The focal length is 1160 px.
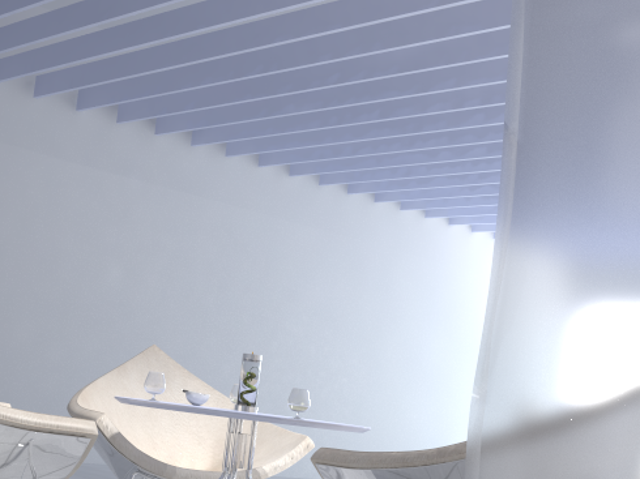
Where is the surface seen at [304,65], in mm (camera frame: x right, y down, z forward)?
(-89, -955, 6528)

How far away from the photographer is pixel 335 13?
19.4 feet

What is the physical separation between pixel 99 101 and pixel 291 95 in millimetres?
1349

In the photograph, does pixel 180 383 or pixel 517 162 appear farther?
pixel 180 383

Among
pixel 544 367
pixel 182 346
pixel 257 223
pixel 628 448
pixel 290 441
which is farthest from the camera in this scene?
pixel 257 223

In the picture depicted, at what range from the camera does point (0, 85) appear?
7.69 metres

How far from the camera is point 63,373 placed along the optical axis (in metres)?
7.97

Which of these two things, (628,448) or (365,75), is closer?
(628,448)

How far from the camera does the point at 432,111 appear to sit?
284 inches

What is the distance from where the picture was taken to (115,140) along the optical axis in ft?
27.4

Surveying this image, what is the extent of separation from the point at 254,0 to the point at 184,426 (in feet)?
7.50

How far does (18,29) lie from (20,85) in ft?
3.68

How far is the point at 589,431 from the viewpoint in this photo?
53.9 inches

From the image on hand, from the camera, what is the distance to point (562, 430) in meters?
1.39

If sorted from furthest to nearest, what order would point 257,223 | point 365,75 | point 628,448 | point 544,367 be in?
point 257,223 > point 365,75 > point 544,367 > point 628,448

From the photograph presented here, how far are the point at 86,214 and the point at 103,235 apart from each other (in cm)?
21

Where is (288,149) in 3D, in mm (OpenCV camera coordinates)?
(-240, -658, 8613)

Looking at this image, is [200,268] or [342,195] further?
[342,195]

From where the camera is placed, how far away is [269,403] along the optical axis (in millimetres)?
9365

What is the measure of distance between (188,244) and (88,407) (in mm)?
4537

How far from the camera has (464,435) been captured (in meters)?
11.2

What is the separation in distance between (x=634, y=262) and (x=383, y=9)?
174 inches

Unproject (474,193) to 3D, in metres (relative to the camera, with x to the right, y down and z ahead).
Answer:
(1.24, -0.36, 9.55)
